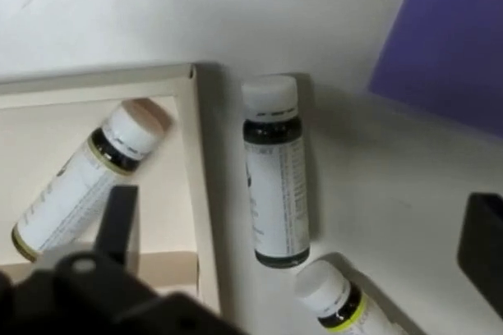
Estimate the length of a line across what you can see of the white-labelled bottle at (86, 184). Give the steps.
Real size ≈ 8.5 cm
Endpoints: (24, 257), (156, 103)
Size in pixels = √((156 − 24)² + (257 − 103)²) = 203 px
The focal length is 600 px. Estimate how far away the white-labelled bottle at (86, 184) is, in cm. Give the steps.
Depth = focal length × real size / size in pixels = 600 × 8.5 / 203 = 25.1 cm
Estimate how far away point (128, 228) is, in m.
0.13
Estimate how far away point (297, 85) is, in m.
0.24
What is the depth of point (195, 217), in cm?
24.9
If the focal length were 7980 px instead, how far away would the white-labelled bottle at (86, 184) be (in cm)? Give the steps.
Depth = focal length × real size / size in pixels = 7980 × 8.5 / 203 = 334.1 cm
